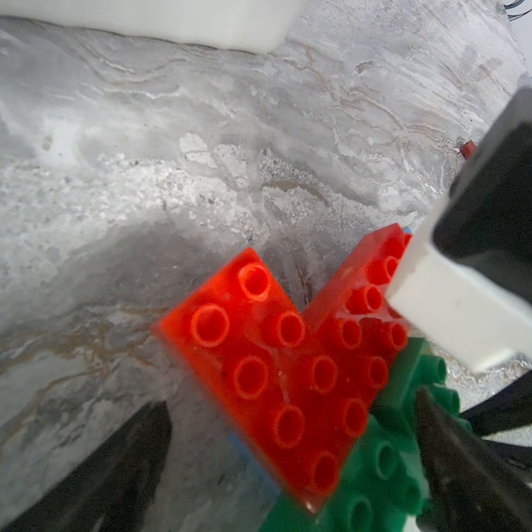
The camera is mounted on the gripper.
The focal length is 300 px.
Q1. how far is the red brick at pixel (241, 331) off the gripper centerline, left or right?
A1. left: 1.4 centimetres

Q2. Do the fingers need to come up or go down in the wrist cam's view to aim at the red brick at pixel (241, 331)?
A2. up

Q3. the depth at the red brick at pixel (241, 331)?
A3. 8.3 centimetres

